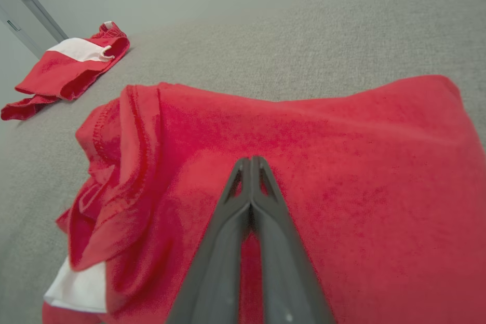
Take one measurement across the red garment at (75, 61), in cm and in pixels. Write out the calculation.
Real span ≈ 22.8 cm
Endpoints: (14, 118), (116, 24)
Span in pixels = √((116 − 14)² + (118 − 24)²) = 139 px
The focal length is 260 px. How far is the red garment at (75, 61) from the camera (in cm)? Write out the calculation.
Distance = focal length × real span / span in pixels = 260 × 22.8 / 139 = 42.6 cm
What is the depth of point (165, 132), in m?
0.139
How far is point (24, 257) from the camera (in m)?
0.208
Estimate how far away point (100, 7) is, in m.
0.866
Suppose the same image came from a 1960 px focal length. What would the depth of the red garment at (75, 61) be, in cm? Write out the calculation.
Distance = focal length × real span / span in pixels = 1960 × 22.8 / 139 = 321.5 cm
